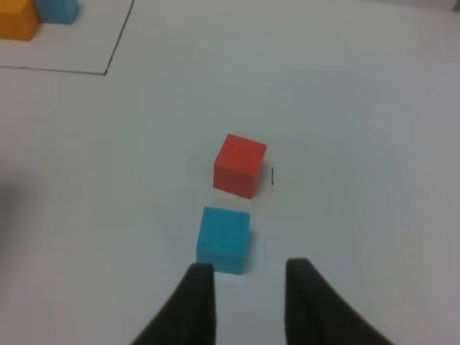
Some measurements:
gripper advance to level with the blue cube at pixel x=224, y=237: 8 inches.
